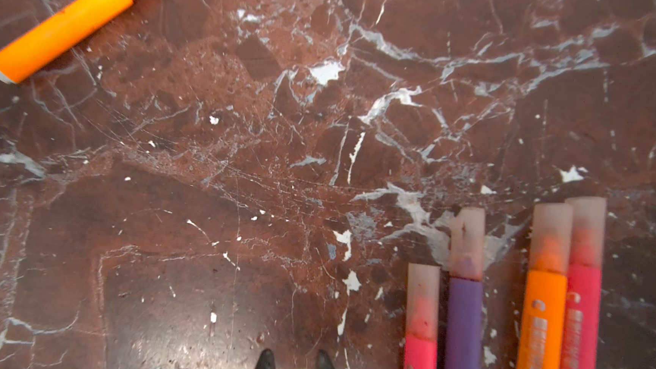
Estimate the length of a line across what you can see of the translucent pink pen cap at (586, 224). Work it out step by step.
True size ≈ 3.5 cm
Opposite edges: (586, 197), (586, 265)
Size in pixels = 265 − 197 = 68 px
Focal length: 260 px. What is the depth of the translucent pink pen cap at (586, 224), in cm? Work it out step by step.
Distance = focal length × true size ÷ size in pixels = 260 × 3.5 ÷ 68 = 13.4 cm
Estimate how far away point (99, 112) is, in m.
0.170
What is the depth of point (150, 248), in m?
0.157
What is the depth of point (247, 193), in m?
0.159
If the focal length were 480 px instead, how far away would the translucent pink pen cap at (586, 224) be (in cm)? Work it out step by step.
Distance = focal length × true size ÷ size in pixels = 480 × 3.5 ÷ 68 = 24.7 cm
